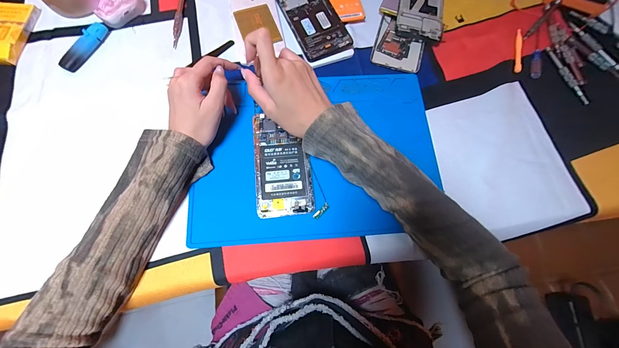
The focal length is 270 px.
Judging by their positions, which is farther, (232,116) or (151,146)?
(232,116)

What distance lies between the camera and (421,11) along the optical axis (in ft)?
1.390

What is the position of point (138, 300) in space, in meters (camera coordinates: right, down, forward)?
(-0.193, 0.142, 0.301)

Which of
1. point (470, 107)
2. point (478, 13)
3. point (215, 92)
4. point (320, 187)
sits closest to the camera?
point (215, 92)

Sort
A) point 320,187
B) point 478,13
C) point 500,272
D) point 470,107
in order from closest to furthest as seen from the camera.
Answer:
1. point 500,272
2. point 320,187
3. point 470,107
4. point 478,13

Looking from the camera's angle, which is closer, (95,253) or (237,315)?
(95,253)

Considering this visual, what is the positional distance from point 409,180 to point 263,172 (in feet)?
0.571

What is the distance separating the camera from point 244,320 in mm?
439

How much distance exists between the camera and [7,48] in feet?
1.228

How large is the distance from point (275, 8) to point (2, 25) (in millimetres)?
392

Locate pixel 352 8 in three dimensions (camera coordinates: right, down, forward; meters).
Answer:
(0.068, -0.262, 0.422)

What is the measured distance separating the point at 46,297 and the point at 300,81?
318 mm

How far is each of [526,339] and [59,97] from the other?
1.970 ft

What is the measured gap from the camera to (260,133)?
35.3cm

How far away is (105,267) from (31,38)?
0.388 m

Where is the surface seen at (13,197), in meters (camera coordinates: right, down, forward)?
(-0.375, 0.030, 0.339)

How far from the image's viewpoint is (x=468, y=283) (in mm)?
272

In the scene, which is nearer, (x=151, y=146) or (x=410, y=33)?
(x=151, y=146)

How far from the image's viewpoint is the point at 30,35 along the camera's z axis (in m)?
0.398

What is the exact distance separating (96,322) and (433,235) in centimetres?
35.0

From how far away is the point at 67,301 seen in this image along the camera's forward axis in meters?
0.248

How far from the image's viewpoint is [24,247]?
0.338 m

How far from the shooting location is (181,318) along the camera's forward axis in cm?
99.5
